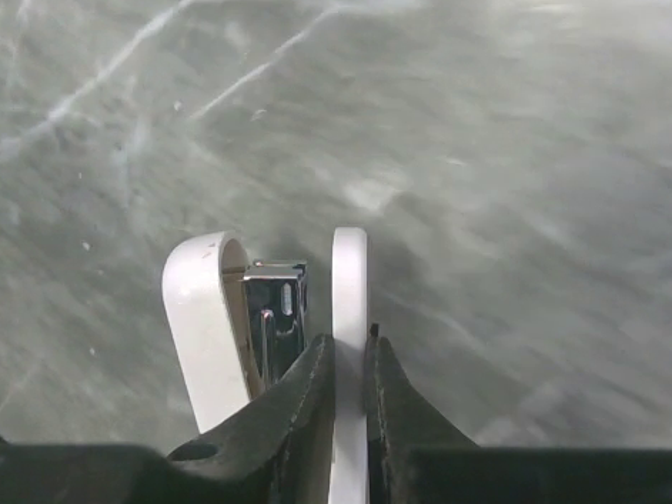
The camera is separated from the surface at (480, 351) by 171 mm.
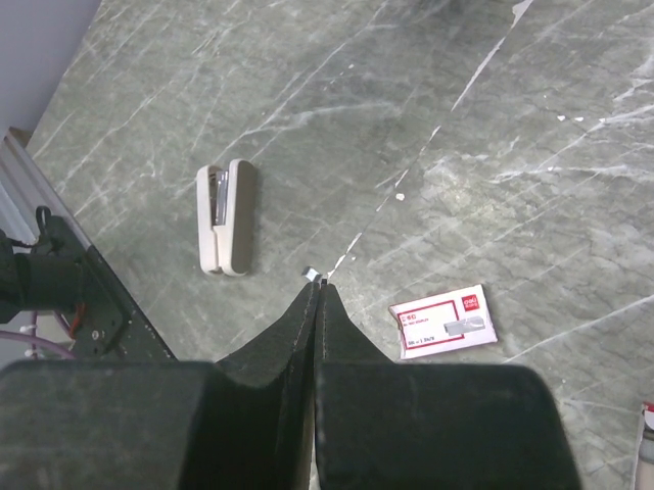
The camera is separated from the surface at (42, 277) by 418 mm.
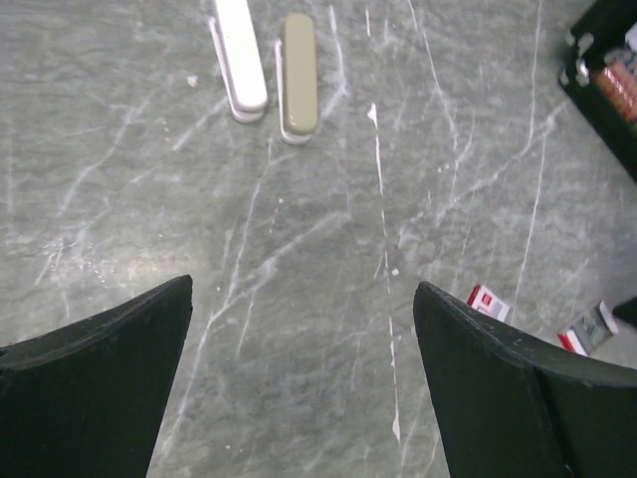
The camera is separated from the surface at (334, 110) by 386 mm.
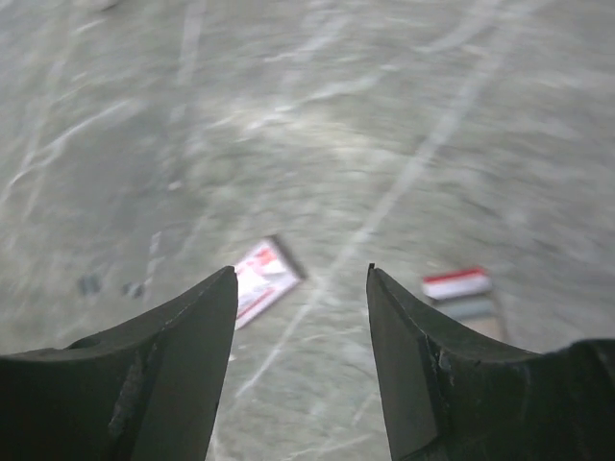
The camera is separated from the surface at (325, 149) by 260 mm.
